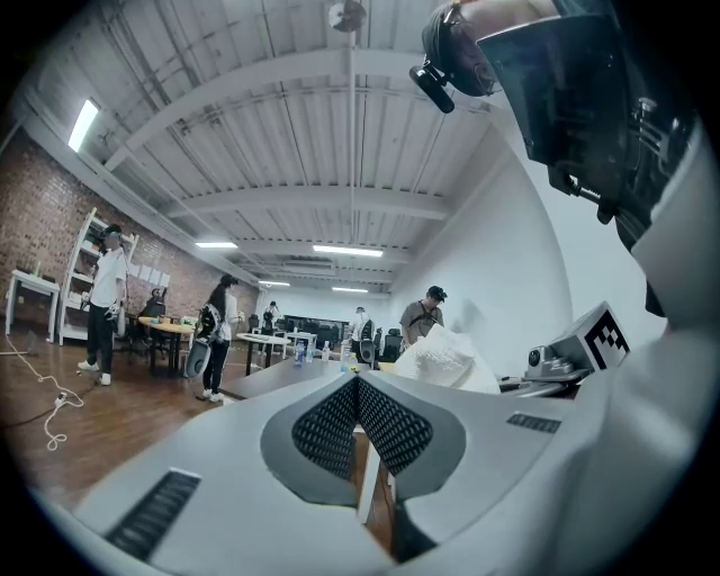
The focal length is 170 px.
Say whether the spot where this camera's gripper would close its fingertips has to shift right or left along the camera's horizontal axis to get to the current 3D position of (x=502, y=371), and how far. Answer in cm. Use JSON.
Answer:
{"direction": "right", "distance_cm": 117.9}

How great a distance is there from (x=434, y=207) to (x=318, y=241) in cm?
251.0

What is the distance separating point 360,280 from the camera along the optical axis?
15.734 feet

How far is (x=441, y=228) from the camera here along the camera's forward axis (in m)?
2.299

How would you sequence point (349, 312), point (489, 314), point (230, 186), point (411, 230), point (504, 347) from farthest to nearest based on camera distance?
point (349, 312), point (411, 230), point (230, 186), point (489, 314), point (504, 347)

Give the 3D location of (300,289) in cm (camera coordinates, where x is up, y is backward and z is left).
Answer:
(-16.7, -482.7, 162.7)

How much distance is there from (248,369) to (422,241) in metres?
3.917

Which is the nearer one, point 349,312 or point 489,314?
point 489,314

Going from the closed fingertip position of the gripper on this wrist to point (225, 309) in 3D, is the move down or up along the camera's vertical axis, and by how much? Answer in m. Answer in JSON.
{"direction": "down", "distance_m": 0.241}

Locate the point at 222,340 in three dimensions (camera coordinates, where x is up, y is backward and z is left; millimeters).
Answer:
(-642, -1589, 1527)

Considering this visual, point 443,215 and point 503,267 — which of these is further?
point 443,215

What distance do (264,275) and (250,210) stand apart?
2635 millimetres

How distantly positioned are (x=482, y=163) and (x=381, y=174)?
1158 mm

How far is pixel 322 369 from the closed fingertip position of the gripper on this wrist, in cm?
138.2

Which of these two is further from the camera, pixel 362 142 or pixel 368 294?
pixel 368 294

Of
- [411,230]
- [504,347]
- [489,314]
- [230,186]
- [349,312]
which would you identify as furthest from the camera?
[349,312]

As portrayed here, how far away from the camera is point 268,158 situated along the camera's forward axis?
1663 mm

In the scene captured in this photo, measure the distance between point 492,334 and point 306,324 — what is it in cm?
474.1

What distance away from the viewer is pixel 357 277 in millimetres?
4803

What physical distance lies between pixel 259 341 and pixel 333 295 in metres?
2.651

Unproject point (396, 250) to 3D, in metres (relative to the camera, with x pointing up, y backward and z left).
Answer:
(0.753, -3.706, -0.887)

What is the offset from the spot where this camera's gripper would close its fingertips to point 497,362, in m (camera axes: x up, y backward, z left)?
(-0.619, -1.018, -1.190)

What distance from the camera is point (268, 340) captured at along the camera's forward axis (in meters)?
2.479

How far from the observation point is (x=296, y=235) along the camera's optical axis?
349.3 cm

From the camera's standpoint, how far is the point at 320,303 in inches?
187.28

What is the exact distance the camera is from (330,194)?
2.096m

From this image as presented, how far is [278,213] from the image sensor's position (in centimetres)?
276.8
